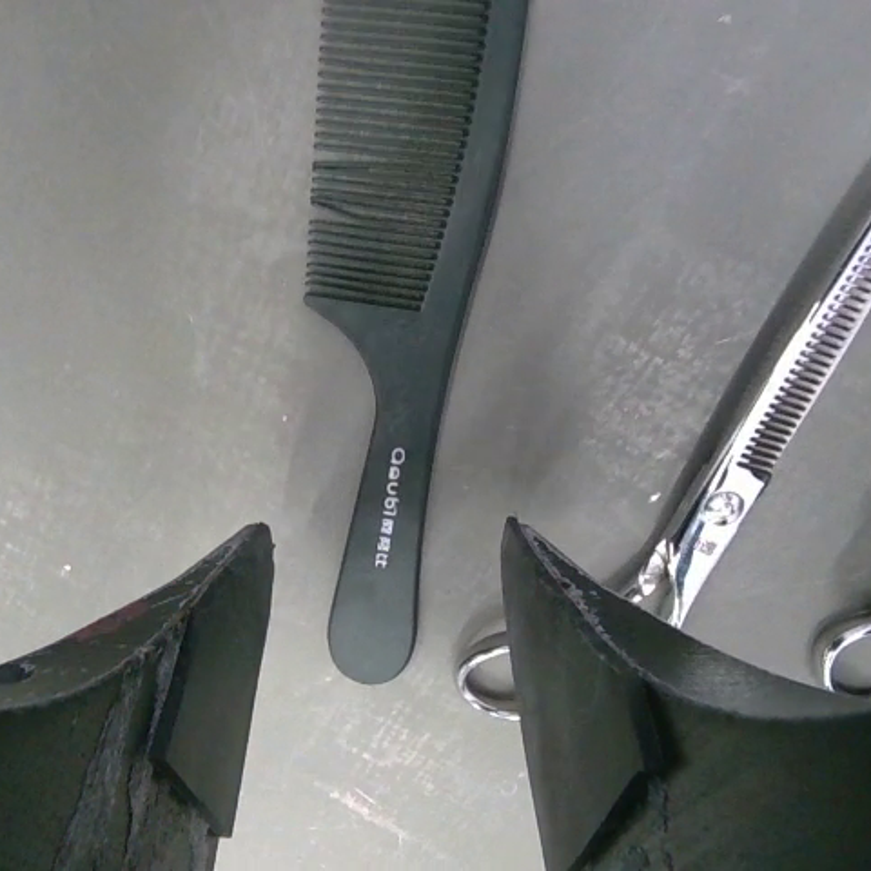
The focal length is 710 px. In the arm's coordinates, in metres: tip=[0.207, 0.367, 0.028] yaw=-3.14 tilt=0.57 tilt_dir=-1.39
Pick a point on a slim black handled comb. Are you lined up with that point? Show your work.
Slim black handled comb: pixel (418, 73)
Going straight down, the gripper lands at: (394, 512)
Offset right in the image ~ 0.004 m
Offset up in the image ~ 0.089 m
Image right, in the arm's axes = (cos(yaw), sin(yaw)) = (cos(-3.14), sin(-3.14)) = (-1.000, -0.002)
Image up, in the arm's axes = (-sin(yaw), cos(yaw)) = (0.002, -1.000)
Move = offset right * image right + offset up * image up = 0.004 * (-1.000, -0.002) + 0.089 * (0.002, -1.000) = (-0.004, -0.089) m
Goal = tip + move = (0.207, 0.367) + (-0.004, -0.089) = (0.203, 0.278) m
Distance to move = sqrt((-0.004)**2 + (-0.089)**2) = 0.089 m
Lined up (within 0.02 m)? 0.089 >= 0.02, so no
